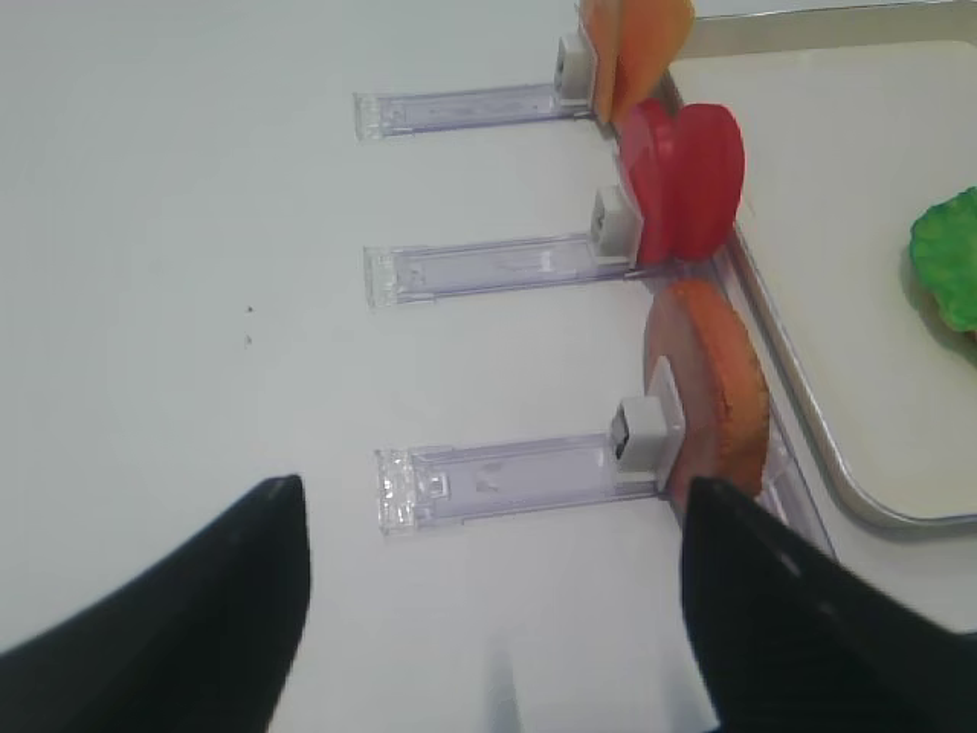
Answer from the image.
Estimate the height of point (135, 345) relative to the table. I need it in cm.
0.0
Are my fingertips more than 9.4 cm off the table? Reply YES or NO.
YES
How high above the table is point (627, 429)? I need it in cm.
4.0
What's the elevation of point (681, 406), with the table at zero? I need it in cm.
5.9
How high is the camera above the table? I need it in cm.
31.3
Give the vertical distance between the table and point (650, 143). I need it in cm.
7.7
